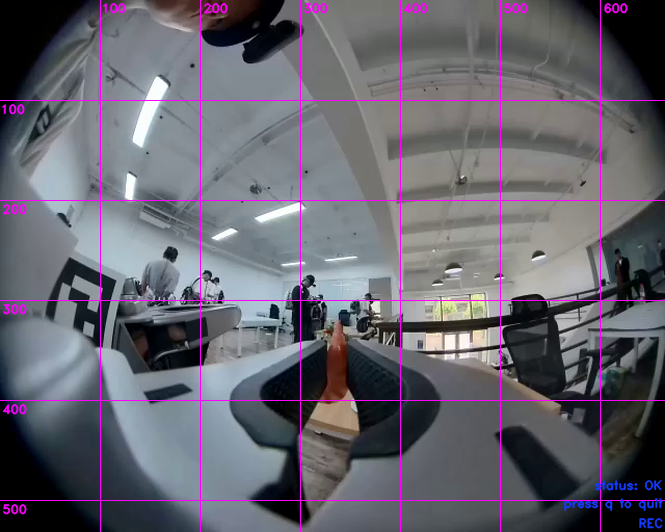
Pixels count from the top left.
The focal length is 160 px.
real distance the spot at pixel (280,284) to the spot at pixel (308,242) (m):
2.51
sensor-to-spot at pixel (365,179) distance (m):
1.20
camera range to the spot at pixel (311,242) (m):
6.06
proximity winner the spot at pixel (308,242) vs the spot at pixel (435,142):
spot at pixel (435,142)
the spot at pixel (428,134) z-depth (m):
1.85
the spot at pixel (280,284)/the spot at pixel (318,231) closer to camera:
spot at pixel (318,231)
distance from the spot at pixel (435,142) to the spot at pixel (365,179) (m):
2.03
